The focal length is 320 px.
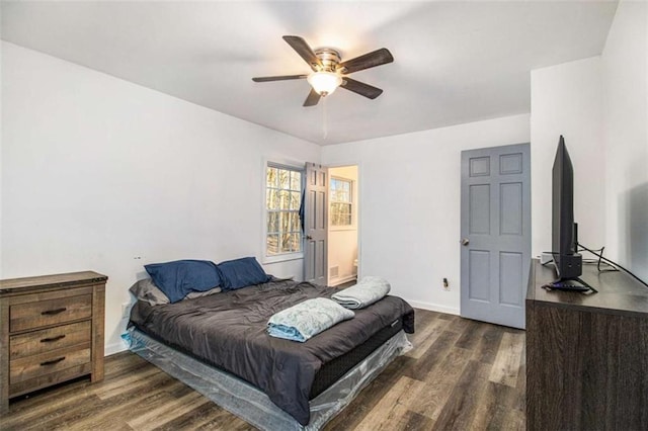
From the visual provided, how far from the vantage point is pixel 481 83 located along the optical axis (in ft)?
9.54

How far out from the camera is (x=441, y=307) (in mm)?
4246

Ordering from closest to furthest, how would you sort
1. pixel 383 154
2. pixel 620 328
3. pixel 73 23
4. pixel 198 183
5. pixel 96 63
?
pixel 620 328
pixel 73 23
pixel 96 63
pixel 198 183
pixel 383 154

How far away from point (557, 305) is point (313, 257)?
3.94 m

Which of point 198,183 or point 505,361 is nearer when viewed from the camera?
point 505,361

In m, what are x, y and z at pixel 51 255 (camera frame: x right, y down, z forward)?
(-2.15, 0.32, 2.51)

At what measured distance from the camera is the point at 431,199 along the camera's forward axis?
14.3 ft

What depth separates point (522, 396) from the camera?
7.31ft

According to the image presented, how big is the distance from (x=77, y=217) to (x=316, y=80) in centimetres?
226

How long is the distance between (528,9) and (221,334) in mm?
2797

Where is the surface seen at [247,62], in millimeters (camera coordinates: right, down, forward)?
(-608, -1220, 2525)

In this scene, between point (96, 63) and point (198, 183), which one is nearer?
point (96, 63)

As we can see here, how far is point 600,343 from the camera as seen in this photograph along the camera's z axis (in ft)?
3.44

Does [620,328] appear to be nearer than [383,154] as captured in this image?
Yes

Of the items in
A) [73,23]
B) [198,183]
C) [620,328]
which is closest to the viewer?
[620,328]

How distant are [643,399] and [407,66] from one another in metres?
2.43

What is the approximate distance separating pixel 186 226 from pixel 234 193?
74 cm

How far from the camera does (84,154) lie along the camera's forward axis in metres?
2.70

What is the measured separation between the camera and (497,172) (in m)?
3.77

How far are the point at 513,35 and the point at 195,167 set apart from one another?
3.12 meters

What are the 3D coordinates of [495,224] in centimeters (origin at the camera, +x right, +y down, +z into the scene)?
(205, 10, 379)

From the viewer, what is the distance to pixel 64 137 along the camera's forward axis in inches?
102

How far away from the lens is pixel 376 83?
115 inches
